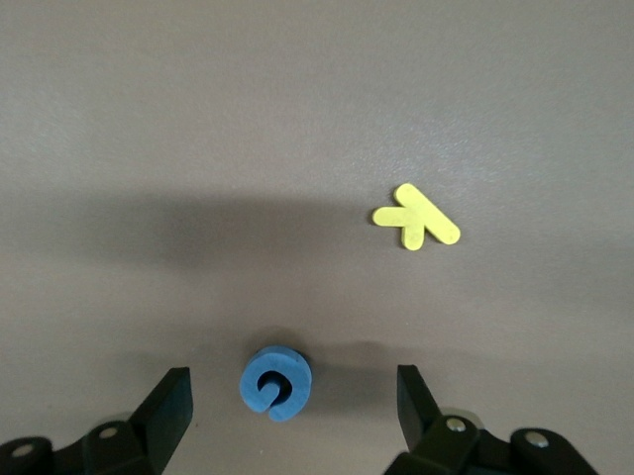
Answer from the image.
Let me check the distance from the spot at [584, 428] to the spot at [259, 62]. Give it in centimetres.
22.1

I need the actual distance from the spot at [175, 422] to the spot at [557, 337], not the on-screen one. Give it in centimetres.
16.4

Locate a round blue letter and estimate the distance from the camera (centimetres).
[276, 381], 17.3 centimetres

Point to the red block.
red block not visible

